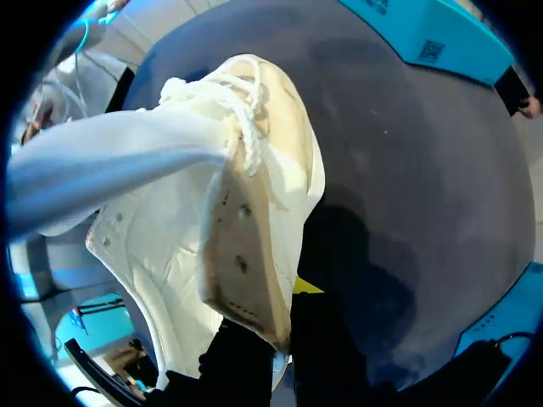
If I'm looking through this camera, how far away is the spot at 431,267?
about 0.136 metres
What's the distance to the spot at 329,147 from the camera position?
about 0.168 metres
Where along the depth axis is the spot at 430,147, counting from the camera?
about 0.142 metres
